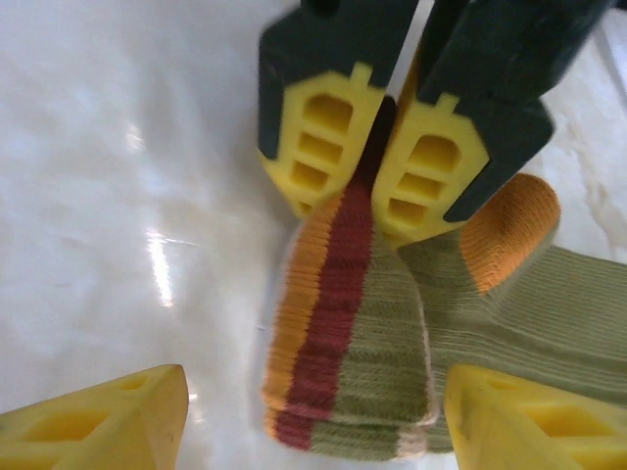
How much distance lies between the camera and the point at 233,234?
12.4cm

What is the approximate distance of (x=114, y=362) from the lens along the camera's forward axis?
0.103 m

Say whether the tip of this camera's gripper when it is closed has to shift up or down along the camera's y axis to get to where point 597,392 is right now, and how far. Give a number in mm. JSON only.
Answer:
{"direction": "down", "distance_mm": 26}

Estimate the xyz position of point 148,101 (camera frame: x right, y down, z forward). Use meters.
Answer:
(-0.053, -0.045, 0.123)

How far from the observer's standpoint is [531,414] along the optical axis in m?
0.071

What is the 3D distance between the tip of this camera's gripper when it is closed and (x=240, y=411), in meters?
0.032

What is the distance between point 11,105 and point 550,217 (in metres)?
0.169

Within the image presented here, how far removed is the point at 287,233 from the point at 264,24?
83 mm

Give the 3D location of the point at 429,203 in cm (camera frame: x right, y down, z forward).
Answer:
(2.8, -0.9, 9.2)

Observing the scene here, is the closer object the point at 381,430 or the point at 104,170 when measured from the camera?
the point at 381,430

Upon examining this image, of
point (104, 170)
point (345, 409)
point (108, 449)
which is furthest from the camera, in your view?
point (104, 170)

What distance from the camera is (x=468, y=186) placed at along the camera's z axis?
8.5cm

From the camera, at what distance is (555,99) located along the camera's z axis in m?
0.210

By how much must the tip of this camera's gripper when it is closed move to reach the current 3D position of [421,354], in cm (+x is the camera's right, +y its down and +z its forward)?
(2.6, -0.7, 0.1)

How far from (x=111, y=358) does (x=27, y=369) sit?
0.061 ft

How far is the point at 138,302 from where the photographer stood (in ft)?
0.356

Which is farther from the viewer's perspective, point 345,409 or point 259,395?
point 259,395

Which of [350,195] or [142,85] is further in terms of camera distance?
[142,85]

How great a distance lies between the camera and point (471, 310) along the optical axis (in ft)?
0.448

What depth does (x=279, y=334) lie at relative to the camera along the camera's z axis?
98mm

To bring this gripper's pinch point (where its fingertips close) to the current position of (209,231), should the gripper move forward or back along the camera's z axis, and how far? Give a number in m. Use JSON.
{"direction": "forward", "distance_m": 0.028}

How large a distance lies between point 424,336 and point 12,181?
11.8 cm

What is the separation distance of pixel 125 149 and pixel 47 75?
0.101ft

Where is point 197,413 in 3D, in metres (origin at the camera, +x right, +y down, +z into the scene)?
(-0.033, 0.049, 0.107)

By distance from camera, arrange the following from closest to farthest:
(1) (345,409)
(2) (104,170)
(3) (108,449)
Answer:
(3) (108,449)
(1) (345,409)
(2) (104,170)

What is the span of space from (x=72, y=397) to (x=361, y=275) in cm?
6.6

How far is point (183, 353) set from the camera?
0.360 ft
